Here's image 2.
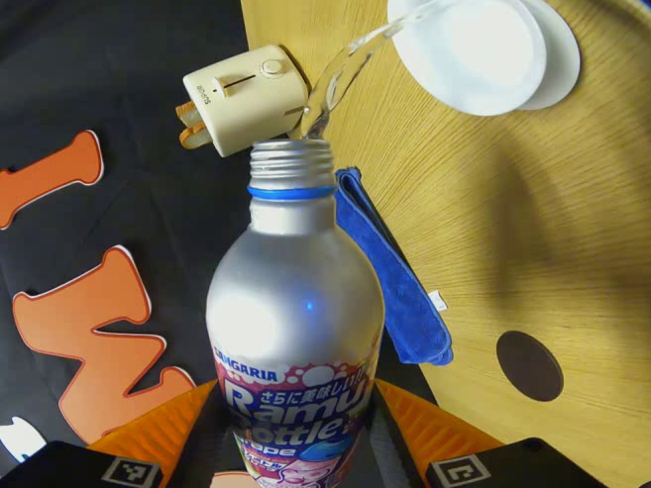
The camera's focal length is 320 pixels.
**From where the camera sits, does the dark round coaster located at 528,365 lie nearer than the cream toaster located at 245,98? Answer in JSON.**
{"value": true}

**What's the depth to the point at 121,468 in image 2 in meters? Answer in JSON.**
{"value_m": 0.051}

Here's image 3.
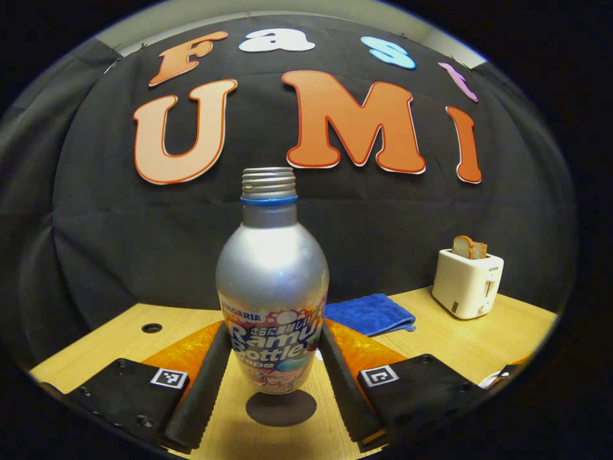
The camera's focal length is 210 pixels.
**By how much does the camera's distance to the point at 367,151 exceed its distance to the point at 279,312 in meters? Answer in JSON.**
{"value_m": 0.327}

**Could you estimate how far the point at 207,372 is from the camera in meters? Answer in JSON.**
{"value_m": 0.067}

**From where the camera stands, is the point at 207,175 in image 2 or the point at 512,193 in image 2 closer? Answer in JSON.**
{"value": "point at 512,193 in image 2"}

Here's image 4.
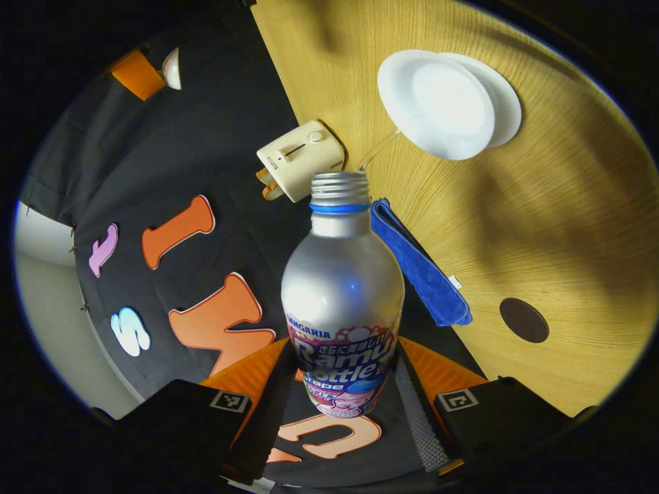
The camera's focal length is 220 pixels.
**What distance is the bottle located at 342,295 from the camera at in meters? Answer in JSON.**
{"value_m": 0.085}

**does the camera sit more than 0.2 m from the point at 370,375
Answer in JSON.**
{"value": false}

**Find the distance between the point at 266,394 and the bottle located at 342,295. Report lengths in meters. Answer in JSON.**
{"value_m": 0.065}

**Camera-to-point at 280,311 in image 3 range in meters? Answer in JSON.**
{"value_m": 0.085}

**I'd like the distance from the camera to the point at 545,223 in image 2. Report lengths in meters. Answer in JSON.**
{"value_m": 0.148}

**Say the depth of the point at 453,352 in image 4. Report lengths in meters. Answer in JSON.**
{"value_m": 0.438}

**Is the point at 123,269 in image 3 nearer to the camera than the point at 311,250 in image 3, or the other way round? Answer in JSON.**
{"value": "point at 311,250 in image 3"}

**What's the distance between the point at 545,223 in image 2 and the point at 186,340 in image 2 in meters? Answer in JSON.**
{"value_m": 0.489}

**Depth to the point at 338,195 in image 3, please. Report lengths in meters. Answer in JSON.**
{"value_m": 0.427}

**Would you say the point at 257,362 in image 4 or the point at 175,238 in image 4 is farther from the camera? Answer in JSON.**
{"value": "point at 175,238 in image 4"}

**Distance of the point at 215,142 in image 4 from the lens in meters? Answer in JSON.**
{"value_m": 0.456}

